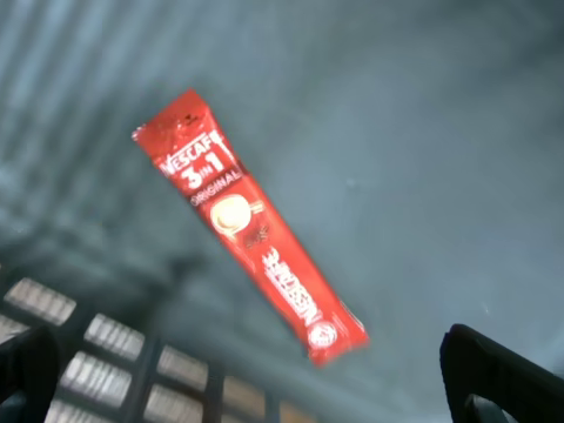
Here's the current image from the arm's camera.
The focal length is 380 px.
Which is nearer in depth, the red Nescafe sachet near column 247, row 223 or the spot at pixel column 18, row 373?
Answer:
spot at pixel column 18, row 373
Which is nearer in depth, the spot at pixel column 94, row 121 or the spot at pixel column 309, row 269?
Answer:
spot at pixel column 94, row 121
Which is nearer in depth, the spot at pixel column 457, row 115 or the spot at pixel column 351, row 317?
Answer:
spot at pixel column 457, row 115
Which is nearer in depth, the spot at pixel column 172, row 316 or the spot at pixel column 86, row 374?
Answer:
spot at pixel column 86, row 374
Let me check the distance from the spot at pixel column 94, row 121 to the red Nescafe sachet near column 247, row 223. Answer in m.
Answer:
0.079
